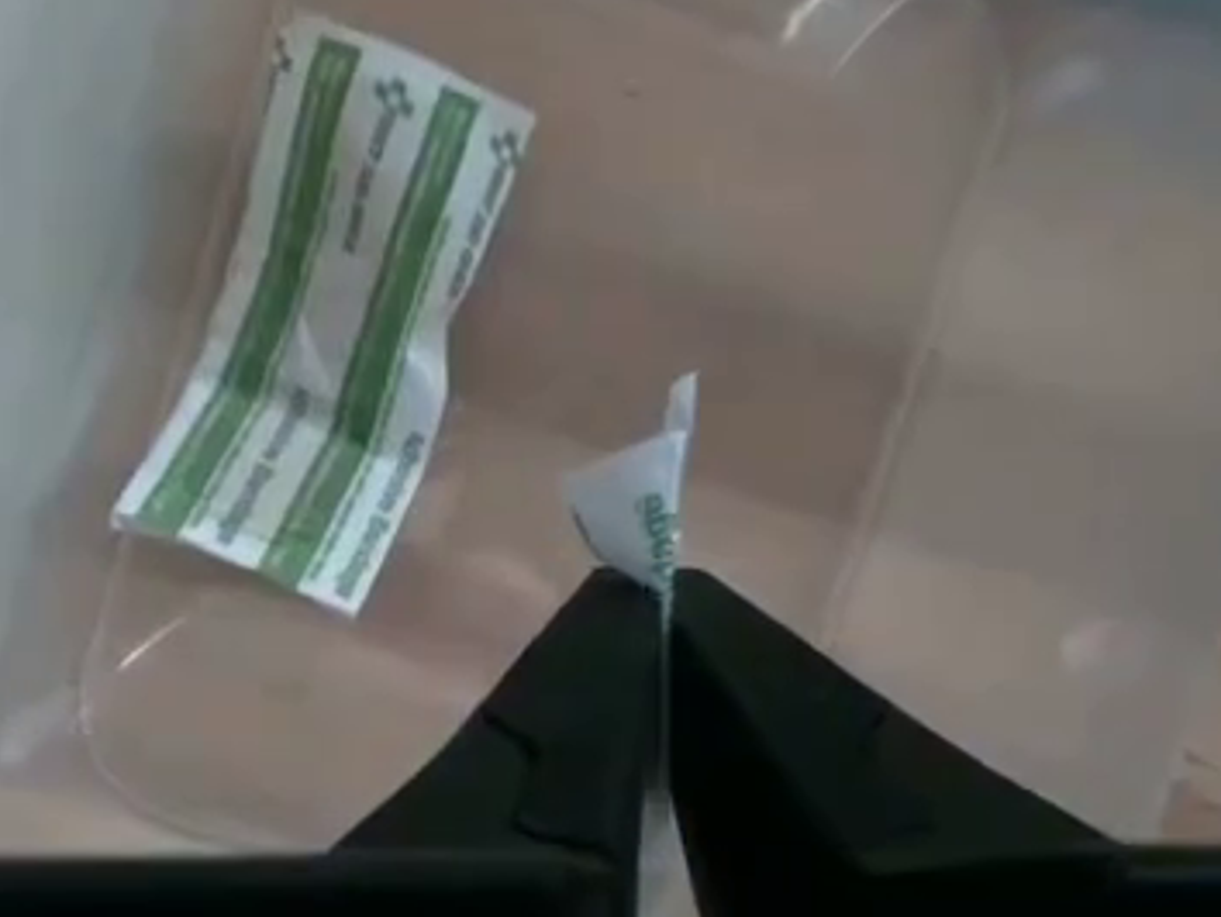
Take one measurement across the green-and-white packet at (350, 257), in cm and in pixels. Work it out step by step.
Physical size ≈ 8.3 cm
Opposite edges: (244, 563), (420, 58)
Size in the image = √((420 - 244)² + (563 - 58)²) = 535 px
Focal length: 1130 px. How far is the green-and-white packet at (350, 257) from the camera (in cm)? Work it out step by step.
Depth = focal length × physical size / size in the image = 1130 × 8.3 / 535 = 17.5 cm
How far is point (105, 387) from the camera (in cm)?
18.3
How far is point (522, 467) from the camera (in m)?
0.190
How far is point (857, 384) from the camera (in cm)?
19.1
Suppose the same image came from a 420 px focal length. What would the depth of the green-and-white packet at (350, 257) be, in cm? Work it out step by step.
Depth = focal length × physical size / size in the image = 420 × 8.3 / 535 = 6.5 cm
